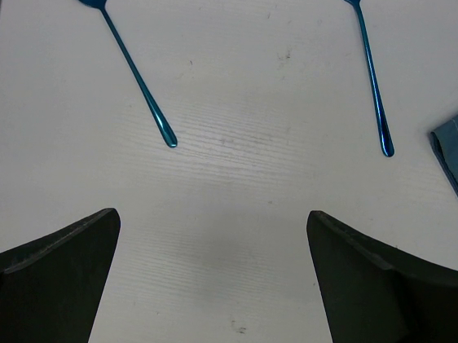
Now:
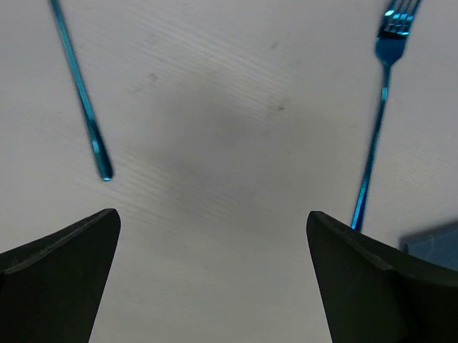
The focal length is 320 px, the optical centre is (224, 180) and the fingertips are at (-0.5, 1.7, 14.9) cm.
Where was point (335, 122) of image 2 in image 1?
[332, 55]
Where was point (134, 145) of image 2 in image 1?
[187, 114]
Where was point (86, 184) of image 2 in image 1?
[157, 155]
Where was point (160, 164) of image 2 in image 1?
[209, 124]
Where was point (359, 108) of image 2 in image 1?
[347, 40]
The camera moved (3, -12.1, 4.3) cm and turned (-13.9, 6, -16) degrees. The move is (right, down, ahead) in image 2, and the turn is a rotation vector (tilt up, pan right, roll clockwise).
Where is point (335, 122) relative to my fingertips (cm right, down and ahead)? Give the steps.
In image 1: (332, 55)
Lens distortion: small
With the camera's turn undone = (332, 55) rotated by (13.9, -6, 16) degrees = (350, -3)
Parallax in y = -3 - 122 = -125 px
Pixels from centre = -3 - 180 = -183 px
Depth = (focal length * move down - pixels from centre * move ahead) / parallax = (320 * (-12.1) - (-183) * 4.3) / (-125) = (-3872 - (-786.9)) / (-125) = -3085.1 / (-125) = 24.7 cm
Right of the camera = (x - centre x) * depth / focal length = (335 - 224) * 24.7 / 320 = 8.6 cm
Down from the camera = (y - centre y) * depth / focal length = (122 - 180) * 24.7 / 320 = -4.5 cm
Offset = (right, down, depth) - fingertips = (8.6, -4.5, 24.7) - (-0.5, 1.7, 14.9) = (9.1, -6.2, 9.8) cm
Between the fingers? no
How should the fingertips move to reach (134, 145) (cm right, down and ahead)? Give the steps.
In image 1: (187, 114)
Lens distortion: small
With the camera's turn undone = (187, 114) rotated by (13.9, -6, 16) degrees = (181, 12)
Parallax in y = 12 - 145 = -133 px
Pixels from centre = 12 - 180 = -168 px
Depth = (focal length * move down - pixels from centre * move ahead) / parallax = (320 * (-12.1) - (-168) * 4.3) / (-133) = (-3872 - (-722.4)) / (-133) = -3149.6 / (-133) = 23.7 cm
Right of the camera = (x - centre x) * depth / focal length = (134 - 224) * 23.7 / 320 = -6.7 cm
Down from the camera = (y - centre y) * depth / focal length = (145 - 180) * 23.7 / 320 = -2.6 cm
Offset = (right, down, depth) - fingertips = (-6.7, -2.6, 23.7) - (-0.5, 1.7, 14.9) = (-6.2, -4.3, 8.8) cm
Between the fingers? no
